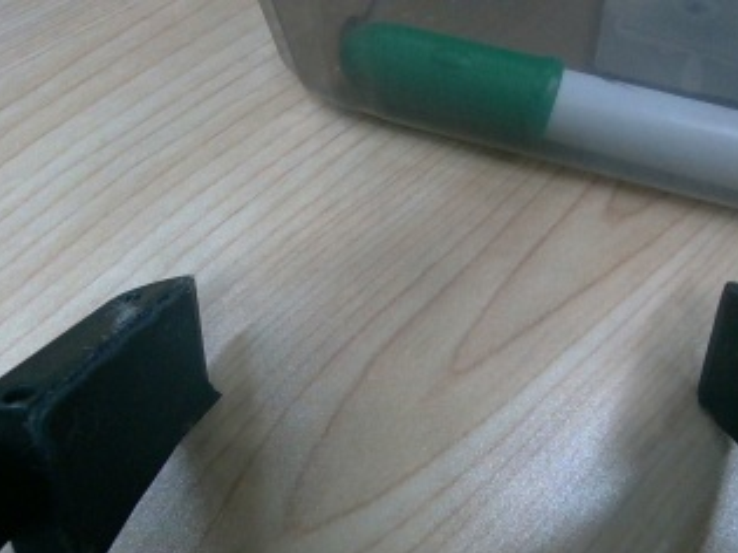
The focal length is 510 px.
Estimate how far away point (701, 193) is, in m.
0.12
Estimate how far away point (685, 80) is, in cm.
12.8
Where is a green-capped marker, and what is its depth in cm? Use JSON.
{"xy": [453, 83], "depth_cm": 10.6}
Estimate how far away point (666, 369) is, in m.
0.10
